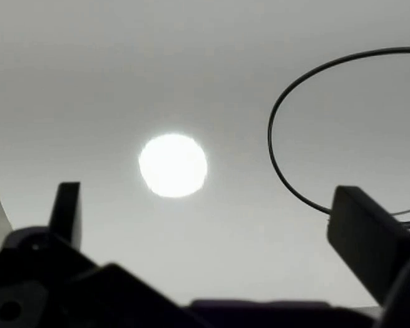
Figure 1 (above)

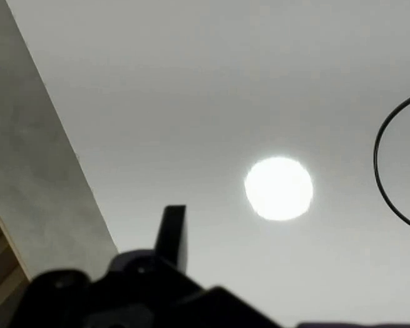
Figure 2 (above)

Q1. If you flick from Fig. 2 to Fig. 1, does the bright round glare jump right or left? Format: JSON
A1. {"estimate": "left"}

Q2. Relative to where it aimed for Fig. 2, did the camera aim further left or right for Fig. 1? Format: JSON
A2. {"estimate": "right"}

